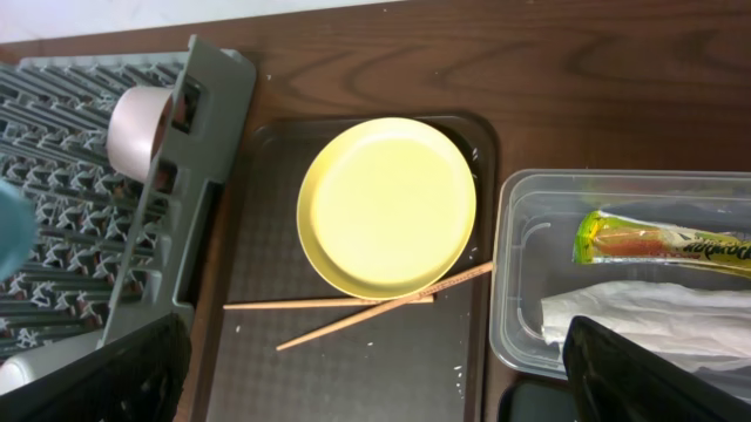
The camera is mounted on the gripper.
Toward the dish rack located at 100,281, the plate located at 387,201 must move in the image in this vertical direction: down.
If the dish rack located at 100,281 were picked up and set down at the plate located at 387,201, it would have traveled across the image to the right.
